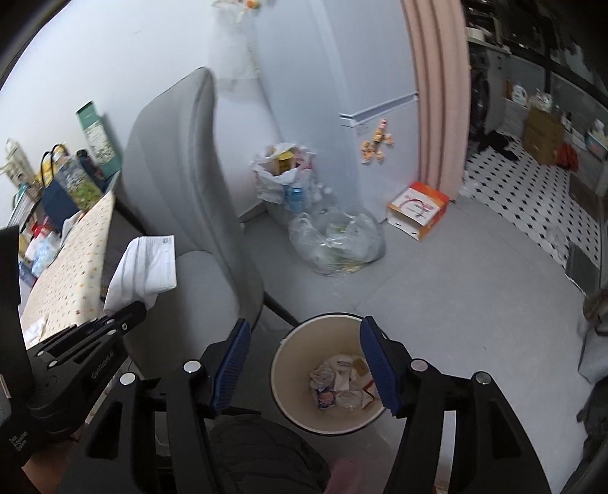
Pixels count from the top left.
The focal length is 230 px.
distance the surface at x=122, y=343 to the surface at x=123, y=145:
41.4 inches
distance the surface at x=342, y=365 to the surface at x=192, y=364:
23.2 inches
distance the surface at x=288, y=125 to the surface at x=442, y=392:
44.6 inches
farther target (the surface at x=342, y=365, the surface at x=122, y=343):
the surface at x=342, y=365
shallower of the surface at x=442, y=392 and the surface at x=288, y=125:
the surface at x=442, y=392
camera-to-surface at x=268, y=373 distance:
31.6 inches
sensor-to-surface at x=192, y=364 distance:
2.8 inches
